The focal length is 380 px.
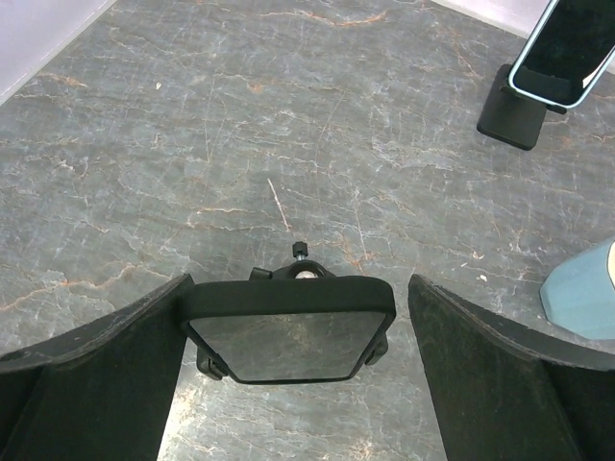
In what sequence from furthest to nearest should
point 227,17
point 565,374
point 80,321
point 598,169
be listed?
point 227,17 > point 598,169 > point 80,321 > point 565,374

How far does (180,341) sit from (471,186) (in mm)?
388

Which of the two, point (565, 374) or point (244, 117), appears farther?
point (244, 117)

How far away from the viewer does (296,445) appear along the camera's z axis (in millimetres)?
334

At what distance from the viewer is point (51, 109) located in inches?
18.39

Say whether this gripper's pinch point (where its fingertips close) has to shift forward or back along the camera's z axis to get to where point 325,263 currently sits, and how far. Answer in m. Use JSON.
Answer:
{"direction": "forward", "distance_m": 0.247}

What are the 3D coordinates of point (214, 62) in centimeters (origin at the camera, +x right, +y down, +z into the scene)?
(-12.0, -22.3, 49.4)

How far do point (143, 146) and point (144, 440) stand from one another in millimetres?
408

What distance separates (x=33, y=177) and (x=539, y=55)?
0.57 metres

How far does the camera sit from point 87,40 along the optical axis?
1.669 feet

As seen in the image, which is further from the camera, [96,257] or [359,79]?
[359,79]

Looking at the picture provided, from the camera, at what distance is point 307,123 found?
45.9 cm

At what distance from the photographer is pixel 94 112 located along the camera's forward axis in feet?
1.53

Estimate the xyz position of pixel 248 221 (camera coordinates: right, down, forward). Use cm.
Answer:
(-6.3, -1.1, 41.2)

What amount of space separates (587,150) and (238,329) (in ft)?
1.64

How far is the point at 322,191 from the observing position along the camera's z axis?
42.6 centimetres

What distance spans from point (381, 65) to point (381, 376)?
0.38m

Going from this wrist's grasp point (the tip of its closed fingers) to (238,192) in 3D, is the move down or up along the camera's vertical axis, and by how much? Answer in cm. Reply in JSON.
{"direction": "up", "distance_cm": 6.4}

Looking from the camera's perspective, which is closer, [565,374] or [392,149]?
[565,374]

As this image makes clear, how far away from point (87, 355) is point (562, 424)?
89 mm

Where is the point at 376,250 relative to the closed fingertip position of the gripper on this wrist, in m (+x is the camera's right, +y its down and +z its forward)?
(0.077, -0.001, 0.252)

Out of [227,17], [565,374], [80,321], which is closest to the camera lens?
[565,374]

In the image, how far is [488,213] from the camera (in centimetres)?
41.7

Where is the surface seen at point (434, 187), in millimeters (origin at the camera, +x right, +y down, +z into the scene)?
(147, -50, 428)

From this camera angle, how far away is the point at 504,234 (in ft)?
1.34

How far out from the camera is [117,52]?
50.2 cm

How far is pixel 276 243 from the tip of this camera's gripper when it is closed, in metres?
0.26
